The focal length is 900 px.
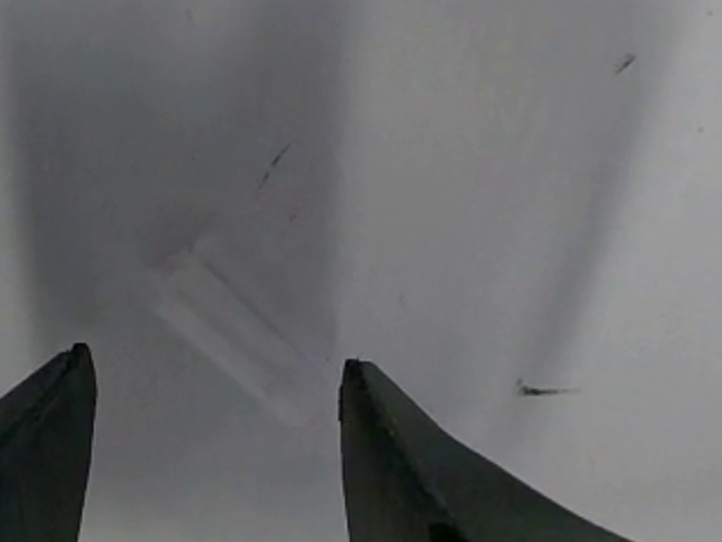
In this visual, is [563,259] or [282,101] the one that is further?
[563,259]

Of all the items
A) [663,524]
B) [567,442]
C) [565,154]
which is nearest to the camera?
[565,154]

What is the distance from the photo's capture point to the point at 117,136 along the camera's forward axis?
0.13m

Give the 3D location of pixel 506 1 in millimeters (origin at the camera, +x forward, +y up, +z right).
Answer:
(134, 40, 21)

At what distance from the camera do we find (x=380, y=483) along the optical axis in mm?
104

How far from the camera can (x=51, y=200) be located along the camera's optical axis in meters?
0.14

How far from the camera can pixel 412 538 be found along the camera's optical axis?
0.281 feet

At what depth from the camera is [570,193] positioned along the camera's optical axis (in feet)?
0.52

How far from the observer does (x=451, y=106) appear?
142 mm

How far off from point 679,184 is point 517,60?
0.04 m

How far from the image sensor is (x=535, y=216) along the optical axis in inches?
6.23

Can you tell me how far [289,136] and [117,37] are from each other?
0.03 meters

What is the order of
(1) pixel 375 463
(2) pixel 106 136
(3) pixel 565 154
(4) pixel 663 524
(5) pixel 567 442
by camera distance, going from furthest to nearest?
(4) pixel 663 524
(5) pixel 567 442
(3) pixel 565 154
(2) pixel 106 136
(1) pixel 375 463

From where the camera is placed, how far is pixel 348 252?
0.15 metres

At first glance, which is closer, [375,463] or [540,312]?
[375,463]

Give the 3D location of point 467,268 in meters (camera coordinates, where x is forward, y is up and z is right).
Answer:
(0.162, 0.000, 0.018)

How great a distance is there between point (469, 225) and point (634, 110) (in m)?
0.03

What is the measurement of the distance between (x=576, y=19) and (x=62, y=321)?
0.316ft

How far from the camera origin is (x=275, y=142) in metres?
0.14

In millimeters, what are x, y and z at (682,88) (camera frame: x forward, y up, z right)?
(150, 29, 51)

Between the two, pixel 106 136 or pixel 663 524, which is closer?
pixel 106 136

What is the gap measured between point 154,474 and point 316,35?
3.75 inches

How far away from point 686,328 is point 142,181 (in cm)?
11.0
